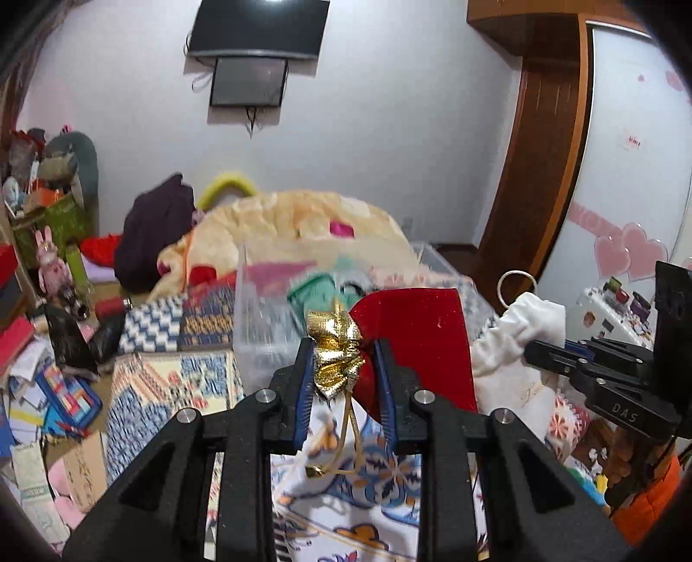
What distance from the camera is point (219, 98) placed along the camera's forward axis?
1.03 meters

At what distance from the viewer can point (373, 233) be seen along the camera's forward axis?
0.88 m

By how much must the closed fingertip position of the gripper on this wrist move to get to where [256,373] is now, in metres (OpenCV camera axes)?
(-0.072, 0.041, 0.065)

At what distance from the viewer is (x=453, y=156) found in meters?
1.79

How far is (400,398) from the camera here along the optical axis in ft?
0.26

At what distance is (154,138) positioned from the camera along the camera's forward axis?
1040mm

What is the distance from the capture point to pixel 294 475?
163mm

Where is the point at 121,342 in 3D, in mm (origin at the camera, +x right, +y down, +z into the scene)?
(-267, 75, 225)

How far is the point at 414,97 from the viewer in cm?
143.9

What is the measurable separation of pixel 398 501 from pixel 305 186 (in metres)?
1.63

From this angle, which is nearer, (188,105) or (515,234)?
(188,105)

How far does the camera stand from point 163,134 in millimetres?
1054

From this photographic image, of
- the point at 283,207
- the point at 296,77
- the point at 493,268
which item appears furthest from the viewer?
the point at 493,268

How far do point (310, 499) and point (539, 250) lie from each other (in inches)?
59.32

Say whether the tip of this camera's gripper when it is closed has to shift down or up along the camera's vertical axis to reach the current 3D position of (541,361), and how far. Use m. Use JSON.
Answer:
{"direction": "down", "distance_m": 0.025}

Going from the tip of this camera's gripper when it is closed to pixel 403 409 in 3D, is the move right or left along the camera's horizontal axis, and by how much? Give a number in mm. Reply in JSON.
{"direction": "right", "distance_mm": 18}

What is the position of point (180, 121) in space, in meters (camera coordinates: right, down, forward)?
(-0.916, -0.870, 1.058)

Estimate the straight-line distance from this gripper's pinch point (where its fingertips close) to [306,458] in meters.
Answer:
0.12

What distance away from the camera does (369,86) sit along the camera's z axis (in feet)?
4.33

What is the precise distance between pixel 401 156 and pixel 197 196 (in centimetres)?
135.1

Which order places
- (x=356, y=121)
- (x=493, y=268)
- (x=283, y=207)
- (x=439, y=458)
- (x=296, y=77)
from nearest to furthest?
1. (x=439, y=458)
2. (x=283, y=207)
3. (x=296, y=77)
4. (x=356, y=121)
5. (x=493, y=268)

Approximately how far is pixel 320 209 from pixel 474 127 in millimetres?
1710

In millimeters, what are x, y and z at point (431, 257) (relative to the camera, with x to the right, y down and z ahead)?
(119, -30, 358)

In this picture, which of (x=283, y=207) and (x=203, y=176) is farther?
(x=203, y=176)

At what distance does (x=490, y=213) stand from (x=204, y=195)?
2.31 meters

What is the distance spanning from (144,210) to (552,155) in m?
2.46

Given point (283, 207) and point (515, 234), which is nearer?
point (283, 207)
